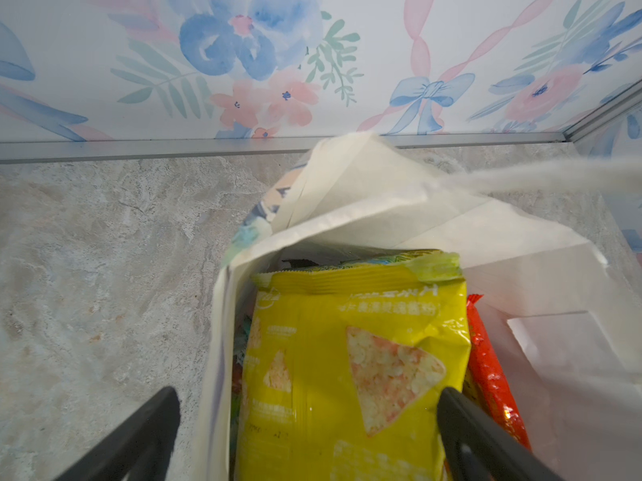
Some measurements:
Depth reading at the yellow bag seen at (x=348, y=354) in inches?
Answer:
4.9
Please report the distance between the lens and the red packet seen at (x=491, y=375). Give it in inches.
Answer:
6.0
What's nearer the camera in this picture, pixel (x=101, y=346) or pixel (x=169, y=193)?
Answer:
pixel (x=101, y=346)
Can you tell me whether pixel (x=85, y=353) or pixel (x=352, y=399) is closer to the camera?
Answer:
pixel (x=352, y=399)
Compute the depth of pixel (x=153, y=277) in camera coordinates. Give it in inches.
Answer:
11.7
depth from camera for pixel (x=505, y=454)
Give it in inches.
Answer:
2.5
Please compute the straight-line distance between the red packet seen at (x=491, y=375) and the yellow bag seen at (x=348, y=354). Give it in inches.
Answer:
3.6
